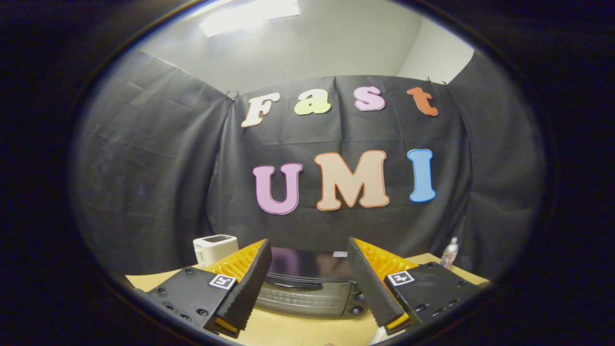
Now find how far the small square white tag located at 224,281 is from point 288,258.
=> Around 0.413 m
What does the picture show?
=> A fisheye view shows two black and yellow gripper fingers in front of a dark oven-like appliance on a table, with colorful letters on a black curtain behind it.
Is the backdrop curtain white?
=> No, the curtain is black.
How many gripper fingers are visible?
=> There are two gripper fingers.
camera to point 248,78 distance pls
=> Around 1.380 m
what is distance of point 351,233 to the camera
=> Around 0.721 m
